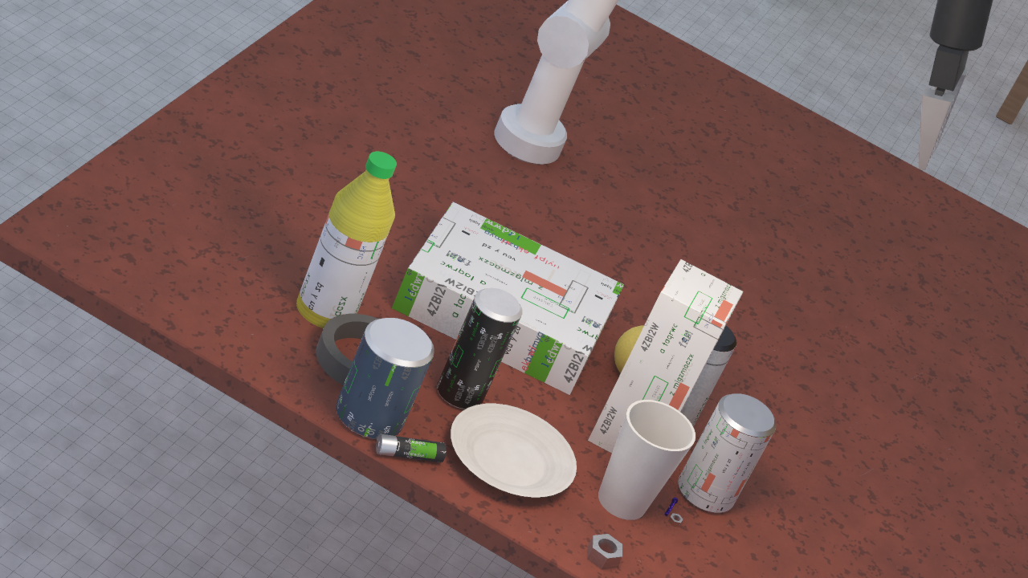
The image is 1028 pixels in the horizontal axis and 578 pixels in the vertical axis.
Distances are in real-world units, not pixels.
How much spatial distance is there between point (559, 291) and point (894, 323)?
527 millimetres

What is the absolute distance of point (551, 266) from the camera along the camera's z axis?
2.553m

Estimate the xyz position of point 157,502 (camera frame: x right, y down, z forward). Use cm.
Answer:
(-48.6, 29.2, 304.9)

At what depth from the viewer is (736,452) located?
2345mm

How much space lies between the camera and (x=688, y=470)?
239.3 cm

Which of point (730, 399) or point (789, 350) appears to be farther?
point (789, 350)

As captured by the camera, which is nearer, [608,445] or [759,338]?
[608,445]

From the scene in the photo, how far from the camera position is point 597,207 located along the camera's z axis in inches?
110.13

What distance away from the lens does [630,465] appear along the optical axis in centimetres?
229.7

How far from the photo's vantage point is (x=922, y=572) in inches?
96.33

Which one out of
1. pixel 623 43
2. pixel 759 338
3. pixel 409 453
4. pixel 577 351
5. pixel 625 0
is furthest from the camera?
pixel 625 0

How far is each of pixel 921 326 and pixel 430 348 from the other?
0.829 m

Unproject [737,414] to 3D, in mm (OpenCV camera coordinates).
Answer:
(235, 132, 2345)

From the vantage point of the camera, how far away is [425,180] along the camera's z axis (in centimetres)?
271.2

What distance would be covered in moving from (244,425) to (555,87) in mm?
779

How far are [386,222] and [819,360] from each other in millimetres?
633

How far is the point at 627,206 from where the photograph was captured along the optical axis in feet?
9.260
